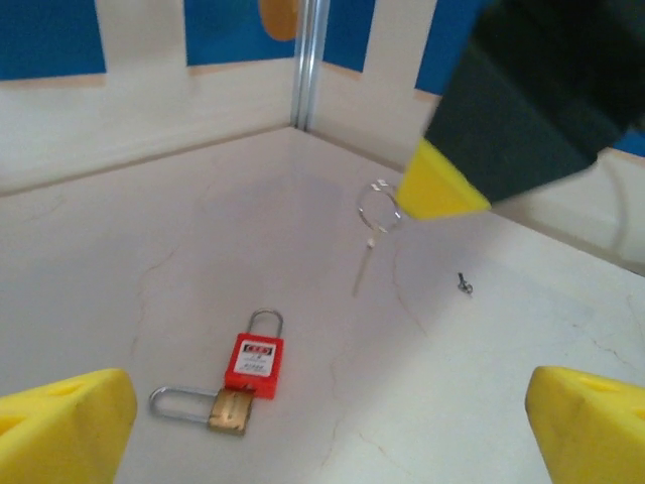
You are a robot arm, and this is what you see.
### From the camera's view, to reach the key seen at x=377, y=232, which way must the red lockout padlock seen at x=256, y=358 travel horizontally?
right

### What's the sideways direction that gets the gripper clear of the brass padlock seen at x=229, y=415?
right

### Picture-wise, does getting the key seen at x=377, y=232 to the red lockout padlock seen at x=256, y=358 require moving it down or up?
down

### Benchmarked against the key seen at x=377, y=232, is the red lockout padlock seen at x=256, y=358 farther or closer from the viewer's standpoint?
closer

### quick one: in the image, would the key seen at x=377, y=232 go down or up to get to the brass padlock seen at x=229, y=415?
down

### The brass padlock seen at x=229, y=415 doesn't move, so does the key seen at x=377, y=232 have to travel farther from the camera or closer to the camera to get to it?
closer

